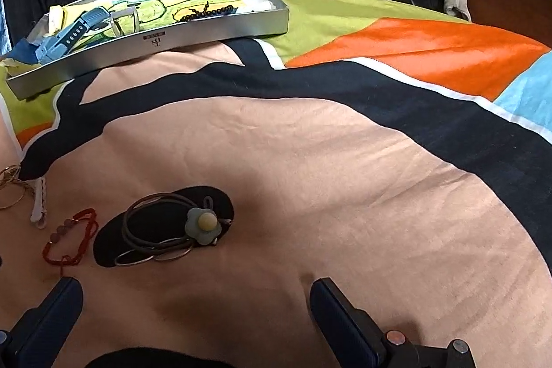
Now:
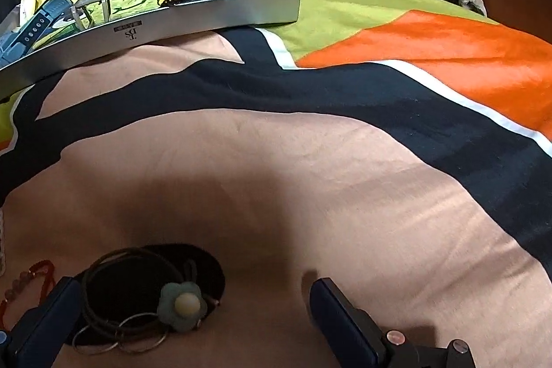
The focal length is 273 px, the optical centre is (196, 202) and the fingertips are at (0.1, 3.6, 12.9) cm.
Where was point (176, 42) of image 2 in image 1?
[190, 49]
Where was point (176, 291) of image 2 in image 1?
[199, 212]
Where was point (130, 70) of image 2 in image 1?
[154, 70]
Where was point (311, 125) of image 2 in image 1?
[294, 104]
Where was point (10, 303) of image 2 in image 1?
[54, 244]
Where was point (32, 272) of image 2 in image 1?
[76, 219]
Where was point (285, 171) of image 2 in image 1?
[276, 134]
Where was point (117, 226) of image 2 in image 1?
[149, 180]
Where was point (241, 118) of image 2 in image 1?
[243, 102]
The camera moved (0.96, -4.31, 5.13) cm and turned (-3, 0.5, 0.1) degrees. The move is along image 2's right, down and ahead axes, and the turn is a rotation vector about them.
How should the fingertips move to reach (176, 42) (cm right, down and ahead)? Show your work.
In image 1: (190, 49)
Lens distortion: too large to triangulate
Depth ≈ 21.8 cm
Right of the camera ≈ -1.8 cm
Down from the camera ≈ -14.6 cm
From the fingertips = (right, down, depth) − fingertips = (-1.8, -14.6, 21.8) − (0.1, 3.6, 12.9) = (-1.9, -18.2, 8.9) cm
Would the fingertips close on that exact spot? no
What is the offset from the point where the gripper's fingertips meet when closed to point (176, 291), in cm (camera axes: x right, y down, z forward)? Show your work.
In image 1: (199, 212)
Lens distortion: small
Without the rotation = (199, 212) rotated by (3, -0.5, -0.1) degrees = (197, 198)
Disparity in y = 198 − 291 = -93 px
Pixels from centre = 198 − 202 = -4 px
Depth = (focal length × move down − pixels from centre × move ahead) ÷ disparity = (273 × (-4.31) − (-4) × 5.13) ÷ (-93) = (-1176.63 − (-20.52)) ÷ (-93) = -1156.11 ÷ (-93) = 12.4 cm
Right of the camera ≈ -1.0 cm
Down from the camera ≈ 4.3 cm
From the fingertips = (right, down, depth) − fingertips = (-1.0, 4.3, 12.4) − (0.1, 3.6, 12.9) = (-1.1, 0.7, -0.5) cm
Would the fingertips close on that exact spot? yes
